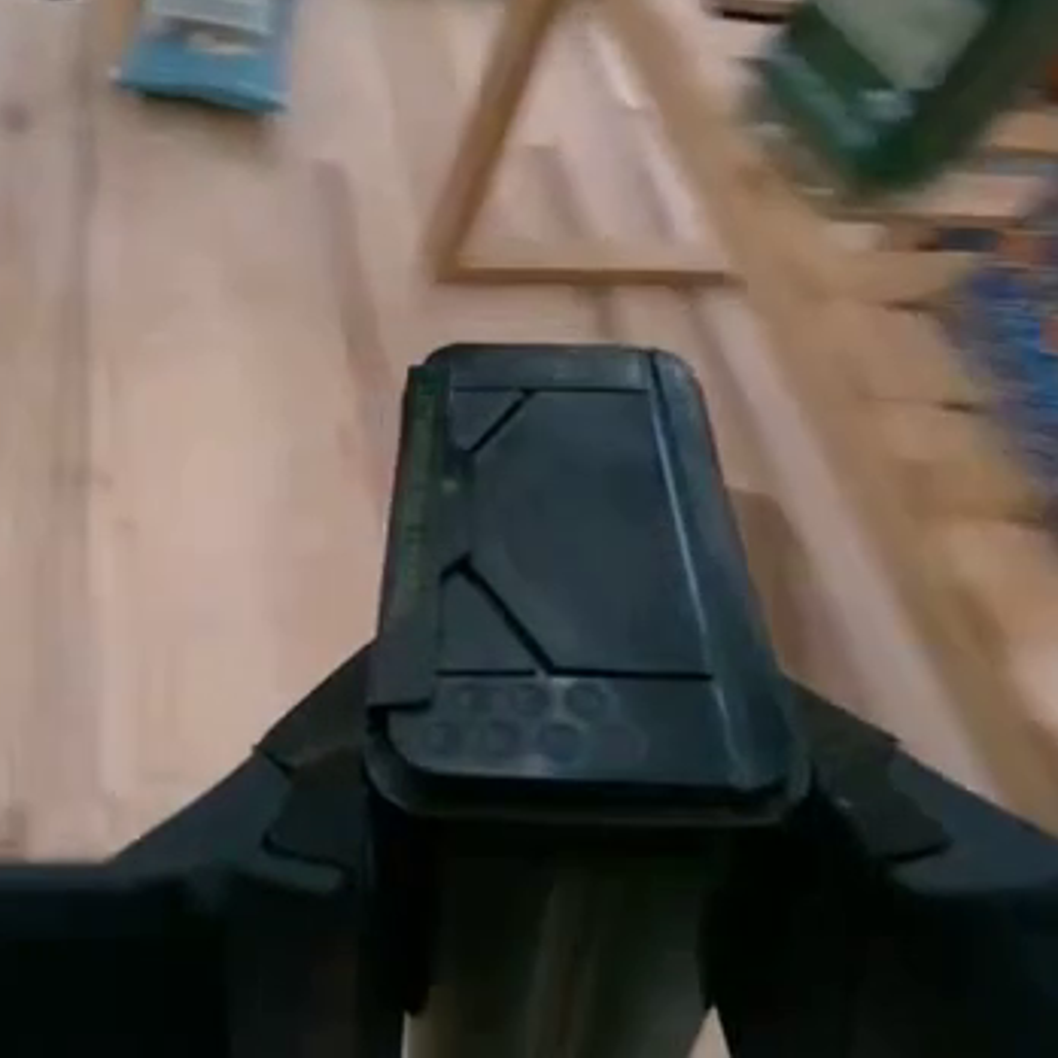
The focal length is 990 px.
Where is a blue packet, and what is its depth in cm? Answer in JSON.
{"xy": [217, 19], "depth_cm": 43.7}
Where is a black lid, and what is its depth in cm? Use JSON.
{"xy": [582, 691], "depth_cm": 7.6}
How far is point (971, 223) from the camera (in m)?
0.22
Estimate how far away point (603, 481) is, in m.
0.09
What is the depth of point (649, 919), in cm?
7.7
